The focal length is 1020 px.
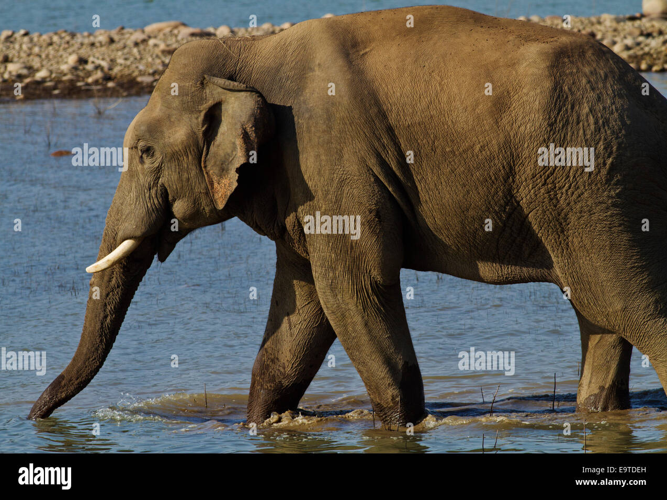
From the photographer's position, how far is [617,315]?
5971mm

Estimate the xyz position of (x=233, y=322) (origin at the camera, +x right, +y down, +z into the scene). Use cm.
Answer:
(-96, 70, 975)

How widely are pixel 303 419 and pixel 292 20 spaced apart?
31.0 metres

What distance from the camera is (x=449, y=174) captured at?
238 inches

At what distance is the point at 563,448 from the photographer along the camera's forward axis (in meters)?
6.24

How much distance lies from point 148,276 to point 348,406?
4.22m

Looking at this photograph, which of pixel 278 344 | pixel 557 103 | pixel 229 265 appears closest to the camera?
pixel 557 103

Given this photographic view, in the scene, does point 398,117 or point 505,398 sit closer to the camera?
point 398,117

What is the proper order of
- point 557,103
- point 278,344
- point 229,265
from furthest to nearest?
1. point 229,265
2. point 278,344
3. point 557,103

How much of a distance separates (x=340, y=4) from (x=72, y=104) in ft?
82.0

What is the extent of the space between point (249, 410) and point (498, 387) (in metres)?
1.95

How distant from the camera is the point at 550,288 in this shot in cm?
1045

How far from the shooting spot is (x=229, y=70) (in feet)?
21.0

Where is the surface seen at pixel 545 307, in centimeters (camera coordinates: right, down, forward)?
(204, 56, 982)

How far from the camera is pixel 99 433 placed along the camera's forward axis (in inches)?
275

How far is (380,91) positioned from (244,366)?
11.0 feet

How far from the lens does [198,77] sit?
6.37 meters

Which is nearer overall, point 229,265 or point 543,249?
point 543,249

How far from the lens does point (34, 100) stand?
21.7m

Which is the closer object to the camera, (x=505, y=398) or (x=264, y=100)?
(x=264, y=100)

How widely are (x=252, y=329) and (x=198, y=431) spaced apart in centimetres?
264

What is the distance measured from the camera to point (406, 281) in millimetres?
10790

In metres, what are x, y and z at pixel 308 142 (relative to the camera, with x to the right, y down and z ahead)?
(-0.15, -0.64, 6.07)
